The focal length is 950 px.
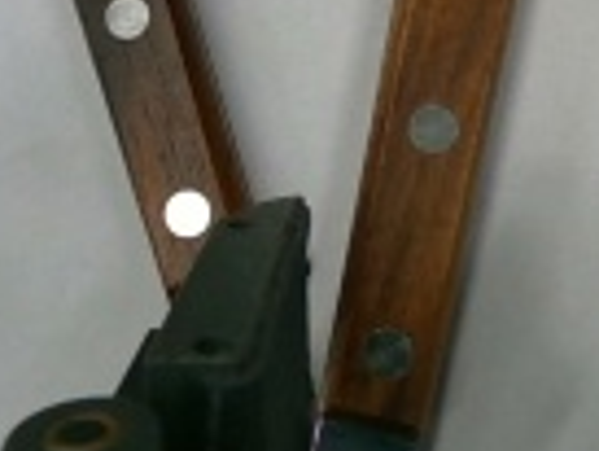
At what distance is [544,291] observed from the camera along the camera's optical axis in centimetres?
12.1

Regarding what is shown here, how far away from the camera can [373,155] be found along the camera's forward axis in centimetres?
11.7

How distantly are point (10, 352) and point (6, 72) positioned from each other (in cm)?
3.9

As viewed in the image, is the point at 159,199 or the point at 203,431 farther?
the point at 159,199

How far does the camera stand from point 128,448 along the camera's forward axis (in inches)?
2.64

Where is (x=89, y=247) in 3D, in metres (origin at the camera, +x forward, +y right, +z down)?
(0.134, -0.028, 0.003)

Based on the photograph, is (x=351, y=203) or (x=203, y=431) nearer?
(x=203, y=431)

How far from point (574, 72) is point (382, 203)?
3.2cm

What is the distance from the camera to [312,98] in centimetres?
12.9

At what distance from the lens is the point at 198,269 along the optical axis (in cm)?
8.7

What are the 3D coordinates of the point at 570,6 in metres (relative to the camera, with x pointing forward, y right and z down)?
(0.123, 0.036, -0.029)

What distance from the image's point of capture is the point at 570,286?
0.396 ft

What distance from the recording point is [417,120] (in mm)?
116

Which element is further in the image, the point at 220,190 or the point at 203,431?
the point at 220,190

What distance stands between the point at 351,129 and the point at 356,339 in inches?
1.16

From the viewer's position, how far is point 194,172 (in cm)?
12.2

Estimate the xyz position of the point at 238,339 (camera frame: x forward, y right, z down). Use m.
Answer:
(0.075, -0.005, 0.009)

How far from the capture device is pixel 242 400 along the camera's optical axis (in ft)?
0.23

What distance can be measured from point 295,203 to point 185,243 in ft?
0.05

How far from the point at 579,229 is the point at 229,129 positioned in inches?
1.88

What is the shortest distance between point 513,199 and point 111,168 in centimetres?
5.5
